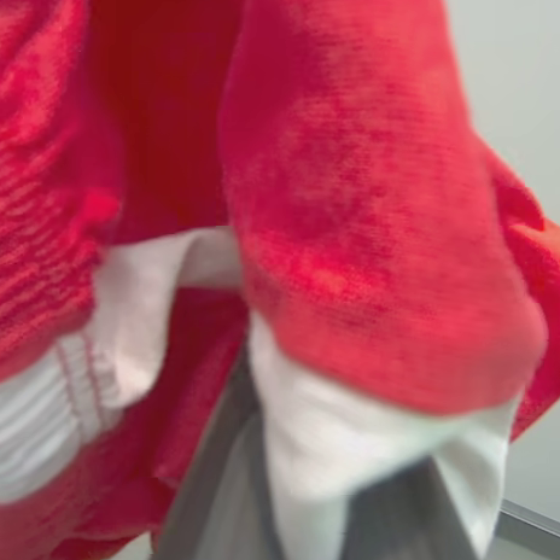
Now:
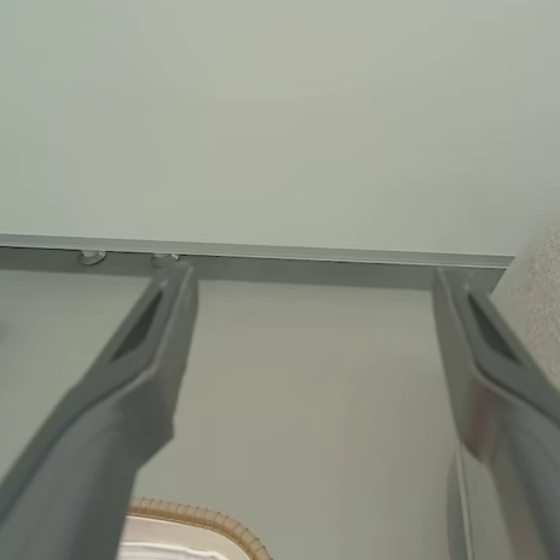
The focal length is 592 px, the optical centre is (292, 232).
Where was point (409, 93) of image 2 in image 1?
out of view
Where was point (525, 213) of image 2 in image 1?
out of view
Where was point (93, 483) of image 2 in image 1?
on the gripper
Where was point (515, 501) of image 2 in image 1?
on the gripper
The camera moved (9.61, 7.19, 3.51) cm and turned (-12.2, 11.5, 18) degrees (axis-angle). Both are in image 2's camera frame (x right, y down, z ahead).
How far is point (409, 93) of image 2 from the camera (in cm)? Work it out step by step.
In image 1: out of view, so can't triangulate
Depth by eye ≈ 61.6 cm
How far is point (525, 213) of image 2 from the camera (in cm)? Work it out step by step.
In image 1: out of view, so can't triangulate
Depth by eye ≈ 68.9 cm
